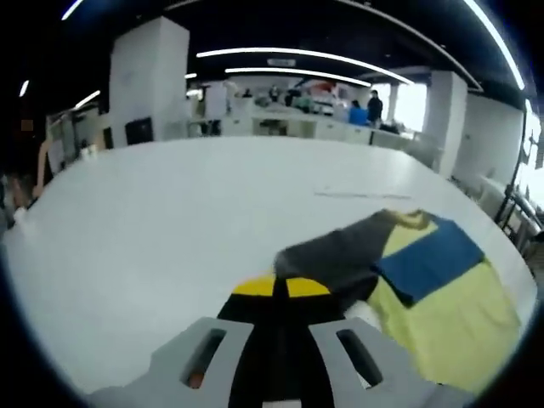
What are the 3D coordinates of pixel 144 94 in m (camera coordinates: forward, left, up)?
(1.554, 1.778, 1.401)

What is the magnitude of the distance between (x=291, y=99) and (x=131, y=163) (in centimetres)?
568.4

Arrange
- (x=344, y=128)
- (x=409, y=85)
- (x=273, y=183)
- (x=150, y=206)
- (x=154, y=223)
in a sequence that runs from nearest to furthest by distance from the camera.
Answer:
(x=154, y=223) < (x=150, y=206) < (x=273, y=183) < (x=344, y=128) < (x=409, y=85)

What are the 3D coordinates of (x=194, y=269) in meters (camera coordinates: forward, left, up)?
(0.201, 0.109, -0.088)

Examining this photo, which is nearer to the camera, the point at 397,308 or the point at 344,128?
the point at 397,308

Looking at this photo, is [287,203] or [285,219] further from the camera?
[287,203]

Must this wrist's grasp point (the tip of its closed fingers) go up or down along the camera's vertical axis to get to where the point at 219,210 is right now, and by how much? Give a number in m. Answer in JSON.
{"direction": "up", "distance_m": 0.034}

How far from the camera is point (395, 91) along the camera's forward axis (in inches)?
161.99

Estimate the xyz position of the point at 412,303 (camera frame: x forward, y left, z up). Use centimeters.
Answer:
(15.3, -16.9, -13.0)

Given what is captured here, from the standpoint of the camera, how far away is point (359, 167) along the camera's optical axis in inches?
22.68

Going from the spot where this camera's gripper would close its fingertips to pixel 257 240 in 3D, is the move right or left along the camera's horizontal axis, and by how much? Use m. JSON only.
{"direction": "left", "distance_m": 0.030}

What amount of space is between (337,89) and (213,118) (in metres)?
5.003

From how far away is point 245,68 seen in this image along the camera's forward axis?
4.801 meters

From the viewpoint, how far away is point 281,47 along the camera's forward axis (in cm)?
346.2

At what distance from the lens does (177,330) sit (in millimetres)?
127

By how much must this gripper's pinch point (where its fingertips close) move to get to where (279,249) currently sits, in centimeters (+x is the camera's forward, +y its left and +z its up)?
(12.1, -0.3, -1.6)

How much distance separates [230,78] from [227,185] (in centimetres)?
627.5

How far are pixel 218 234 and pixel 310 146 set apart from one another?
63.0 centimetres

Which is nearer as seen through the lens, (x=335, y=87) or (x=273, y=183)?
(x=273, y=183)

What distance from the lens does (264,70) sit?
16.187ft

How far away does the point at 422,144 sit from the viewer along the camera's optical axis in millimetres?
1981

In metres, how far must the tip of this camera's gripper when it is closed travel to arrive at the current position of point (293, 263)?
0.086

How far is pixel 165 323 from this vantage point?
0.130 metres

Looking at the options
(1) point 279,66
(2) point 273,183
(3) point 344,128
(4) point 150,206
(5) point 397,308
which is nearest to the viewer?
(5) point 397,308

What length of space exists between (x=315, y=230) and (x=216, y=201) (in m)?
0.200

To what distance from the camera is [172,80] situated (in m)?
1.908

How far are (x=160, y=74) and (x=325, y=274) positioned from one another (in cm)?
281.1
